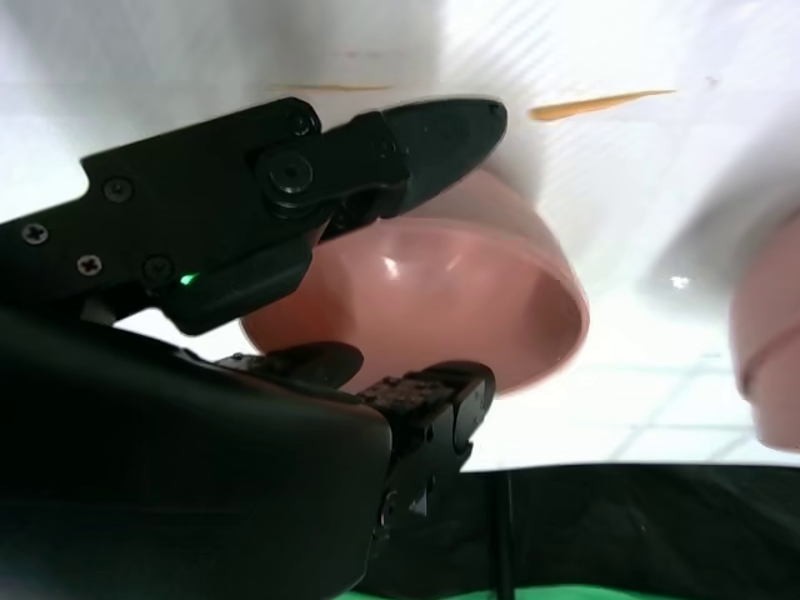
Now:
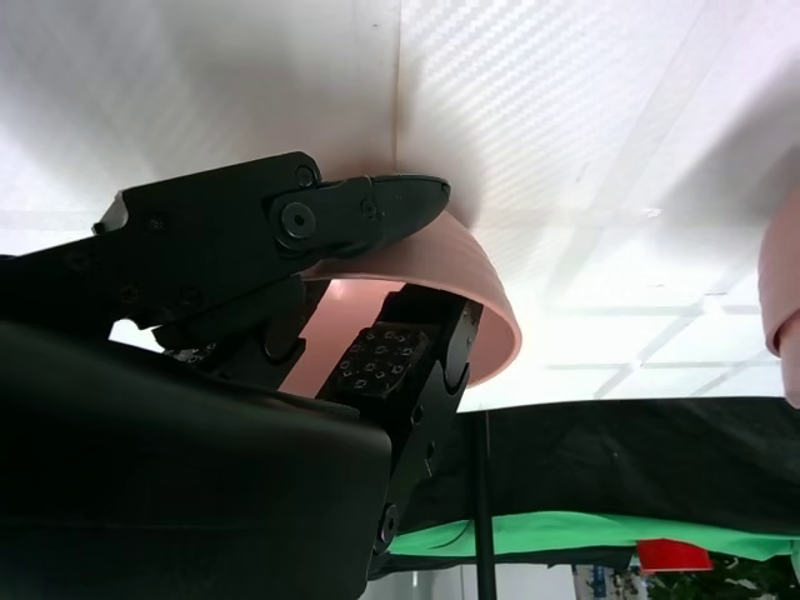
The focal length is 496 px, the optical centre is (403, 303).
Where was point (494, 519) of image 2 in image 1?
[517, 591]
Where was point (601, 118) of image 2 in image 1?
[587, 203]
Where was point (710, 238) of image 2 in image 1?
[696, 302]
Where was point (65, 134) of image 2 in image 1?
hidden
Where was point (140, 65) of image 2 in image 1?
hidden
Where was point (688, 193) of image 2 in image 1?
[668, 263]
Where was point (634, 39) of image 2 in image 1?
[605, 148]
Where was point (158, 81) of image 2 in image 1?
hidden
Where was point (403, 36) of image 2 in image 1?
hidden
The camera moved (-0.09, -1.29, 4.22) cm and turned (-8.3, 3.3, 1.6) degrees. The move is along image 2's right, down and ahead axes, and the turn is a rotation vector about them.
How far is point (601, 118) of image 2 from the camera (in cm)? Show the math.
In image 1: (587, 203)
Lens distortion: small
With the camera's turn undone = (587, 203) rotated by (8.3, -3.3, -1.6) degrees = (558, 123)
Shift in x = 558 - 601 = -43 px
Pixels from centre = 558 - 403 = 155 px
Depth = (focal length × move right - pixels from centre × move ahead) / shift = (496 × (-0.09) - 155 × 4.22) / (-43) = (-44.64 - 654.1) / (-43) = -698.74 / (-43) = 16.2 cm
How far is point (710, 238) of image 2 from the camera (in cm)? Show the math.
In image 1: (696, 302)
Lens distortion: small
With the camera's turn undone = (696, 302) rotated by (8.3, -3.3, -1.6) degrees = (661, 223)
Shift in x = 661 - 710 = -49 px
Pixels from centre = 661 - 403 = 258 px
Depth = (focal length × move right - pixels from centre × move ahead) / shift = (496 × (-0.09) - 258 × 4.22) / (-49) = (-44.64 - 1088.76) / (-49) = -1133.4 / (-49) = 23.1 cm
